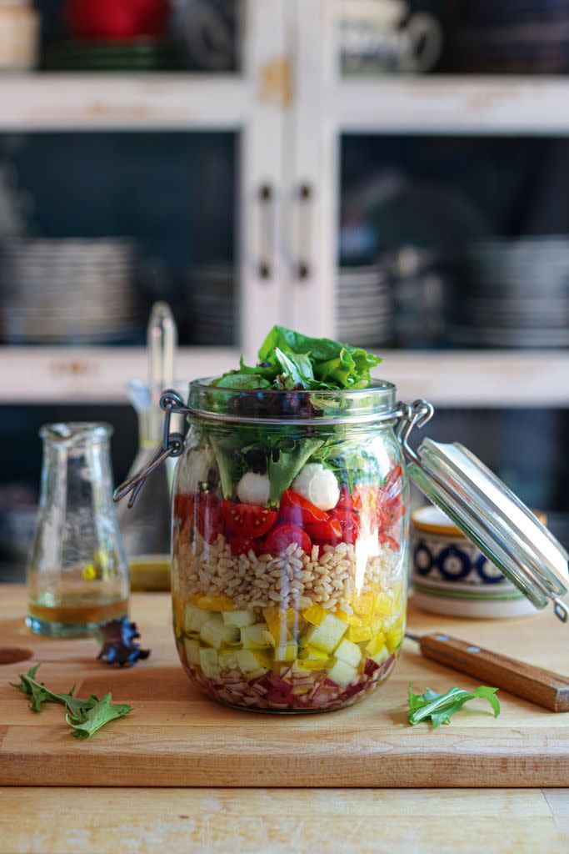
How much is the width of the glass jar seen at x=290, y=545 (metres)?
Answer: About 0.109m.
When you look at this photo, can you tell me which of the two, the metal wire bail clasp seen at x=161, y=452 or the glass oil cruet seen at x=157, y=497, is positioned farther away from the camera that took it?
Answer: The glass oil cruet.
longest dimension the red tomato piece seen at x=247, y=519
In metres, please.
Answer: About 0.024m.
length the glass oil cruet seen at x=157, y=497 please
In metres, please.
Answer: About 0.171m.
